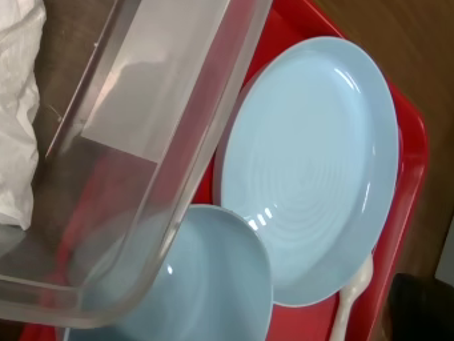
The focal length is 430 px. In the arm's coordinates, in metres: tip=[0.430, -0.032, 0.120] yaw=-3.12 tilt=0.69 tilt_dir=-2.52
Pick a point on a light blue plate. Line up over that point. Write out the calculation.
Light blue plate: pixel (308, 152)
Spot straight below the gripper: (22, 191)
Gap right in the picture ≈ 0.201 m
Gap up in the picture ≈ 0.008 m
Picture right, in the arm's axes = (cos(yaw), sin(yaw)) = (cos(-3.12), sin(-3.12)) = (-1.000, -0.022)
Picture up, in the arm's axes = (-sin(yaw), cos(yaw)) = (0.022, -1.000)
Move = gap right × picture right + gap up × picture up = 0.201 × (-1.000, -0.022) + 0.008 × (0.022, -1.000) = (-0.201, -0.012) m
Goal = tip + move = (0.430, -0.032) + (-0.201, -0.012) = (0.229, -0.044) m
Distance to move = √((-0.201)² + (-0.012)²) = 0.201 m
Lined up before moving (within 0.02 m)? 0.201 ≥ 0.02, so no
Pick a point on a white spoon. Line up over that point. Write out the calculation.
White spoon: pixel (349, 293)
Spot straight below the gripper: (22, 191)
Gap right in the picture ≈ 0.258 m
Gap up in the picture ≈ -0.113 m
Picture right, in the arm's axes = (cos(yaw), sin(yaw)) = (cos(-3.12), sin(-3.12)) = (-1.000, -0.022)
Picture up, in the arm's axes = (-sin(yaw), cos(yaw)) = (0.022, -1.000)
Move = gap right × picture right + gap up × picture up = 0.258 × (-1.000, -0.022) + (-0.113) × (0.022, -1.000) = (-0.260, 0.107) m
Goal = tip + move = (0.430, -0.032) + (-0.260, 0.107) = (0.170, 0.075) m
Distance to move = √((-0.260)² + 0.107²) = 0.281 m
Lined up before moving (within 0.02 m)? 0.281 ≥ 0.02, so no
